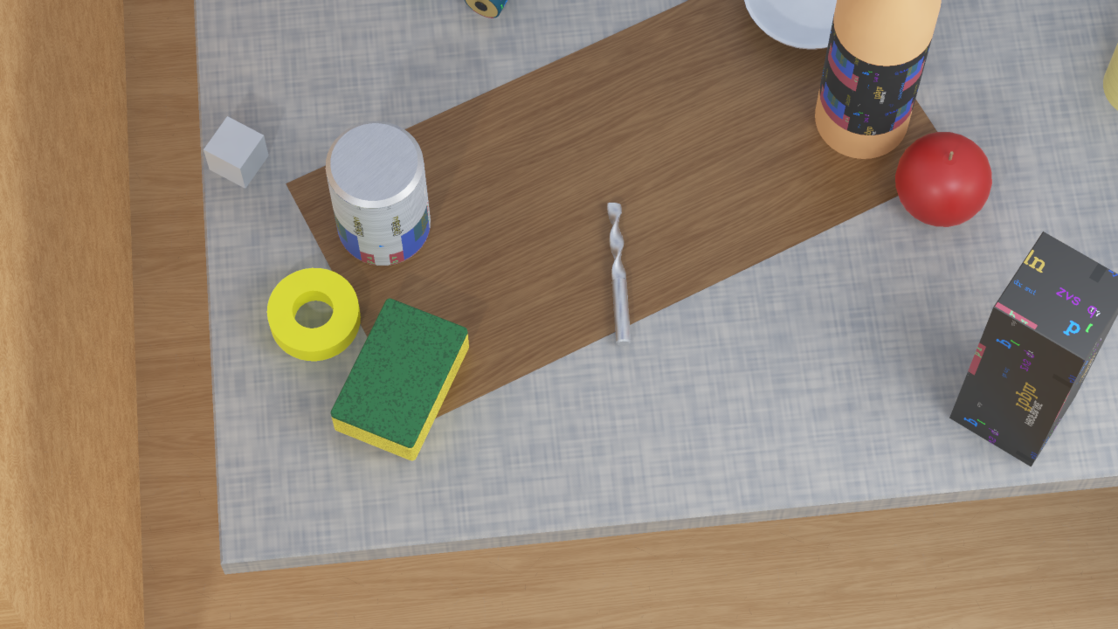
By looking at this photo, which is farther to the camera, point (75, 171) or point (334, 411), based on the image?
point (75, 171)

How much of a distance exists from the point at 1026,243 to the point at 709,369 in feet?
0.91

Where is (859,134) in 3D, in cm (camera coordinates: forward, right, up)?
(190.3, 23.8, 14.2)

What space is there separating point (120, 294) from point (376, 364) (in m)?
0.79

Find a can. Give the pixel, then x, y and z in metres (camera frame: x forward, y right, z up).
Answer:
(378, 192), at (1.806, -0.135, 0.091)

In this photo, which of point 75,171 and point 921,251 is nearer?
point 921,251

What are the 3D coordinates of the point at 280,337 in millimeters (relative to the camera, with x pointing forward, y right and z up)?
(1858, -214, -18)

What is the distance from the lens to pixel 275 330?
1860 mm

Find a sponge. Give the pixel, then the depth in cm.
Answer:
(400,379), 182.7 cm

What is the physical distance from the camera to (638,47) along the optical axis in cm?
198.3

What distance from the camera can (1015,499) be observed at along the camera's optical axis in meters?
2.55

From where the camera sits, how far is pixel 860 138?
1.91 meters

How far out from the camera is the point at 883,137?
1.91m

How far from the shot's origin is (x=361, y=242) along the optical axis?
186.6 cm

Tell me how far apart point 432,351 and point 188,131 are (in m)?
0.98

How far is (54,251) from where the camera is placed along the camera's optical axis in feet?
7.09

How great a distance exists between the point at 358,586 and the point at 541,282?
0.71 m

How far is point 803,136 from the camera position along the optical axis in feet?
6.39
